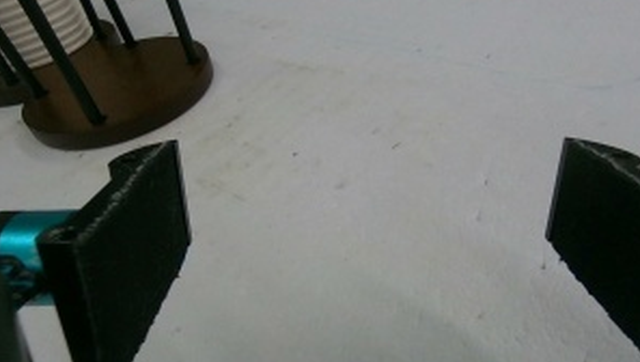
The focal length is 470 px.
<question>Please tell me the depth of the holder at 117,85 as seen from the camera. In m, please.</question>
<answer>0.268 meters</answer>
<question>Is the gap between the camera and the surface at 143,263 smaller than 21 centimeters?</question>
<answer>Yes</answer>
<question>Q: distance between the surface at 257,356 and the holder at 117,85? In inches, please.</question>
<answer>7.6 inches</answer>
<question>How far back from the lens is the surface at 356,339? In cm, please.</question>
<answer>13.7 centimeters</answer>
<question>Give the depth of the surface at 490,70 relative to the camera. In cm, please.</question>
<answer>23.7 centimeters</answer>
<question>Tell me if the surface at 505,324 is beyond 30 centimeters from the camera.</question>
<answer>No</answer>
